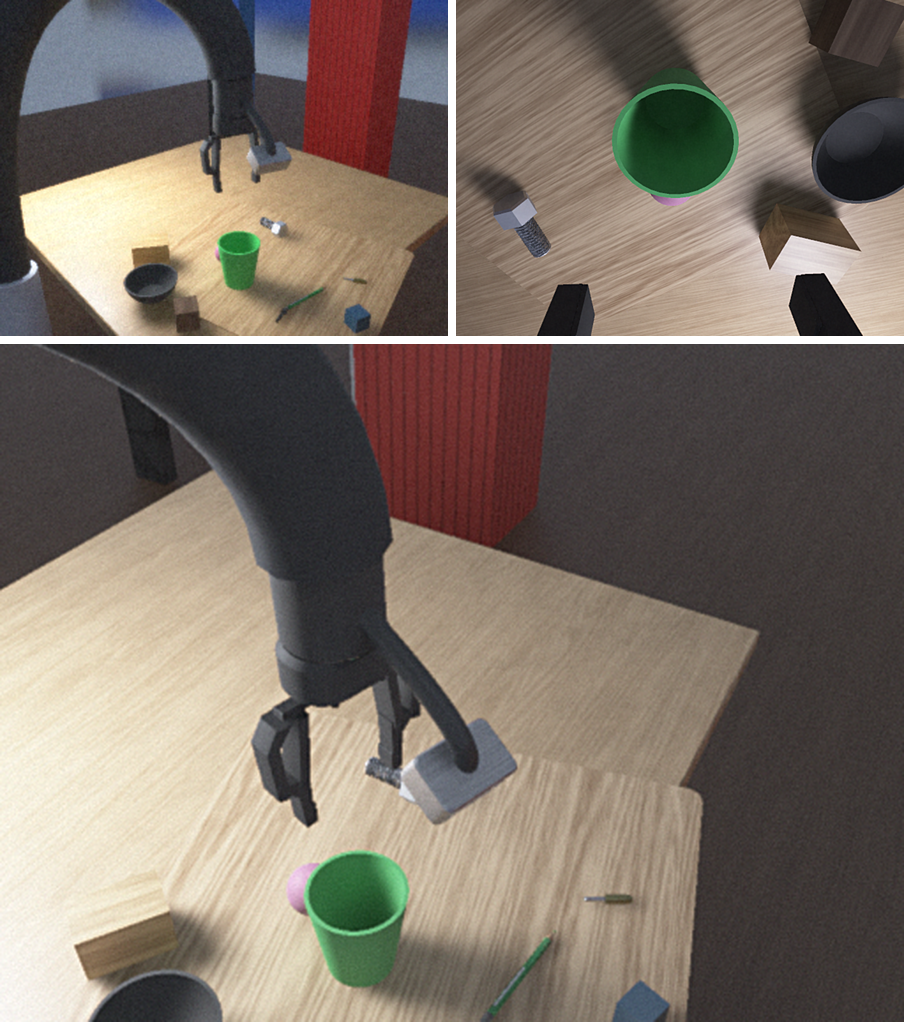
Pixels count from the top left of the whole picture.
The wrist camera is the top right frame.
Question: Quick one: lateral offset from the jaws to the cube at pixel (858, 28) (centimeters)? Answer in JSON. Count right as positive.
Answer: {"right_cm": 11.8}

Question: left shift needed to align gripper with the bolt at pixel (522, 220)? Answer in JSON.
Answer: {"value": true}

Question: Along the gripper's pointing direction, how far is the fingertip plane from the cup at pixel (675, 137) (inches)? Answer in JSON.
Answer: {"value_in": 7.1}

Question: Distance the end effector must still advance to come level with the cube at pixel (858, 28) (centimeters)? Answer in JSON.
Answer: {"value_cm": 15.7}

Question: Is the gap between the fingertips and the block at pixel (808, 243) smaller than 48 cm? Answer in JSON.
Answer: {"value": true}

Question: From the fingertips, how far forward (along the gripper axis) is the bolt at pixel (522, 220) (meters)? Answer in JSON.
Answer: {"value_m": 0.171}

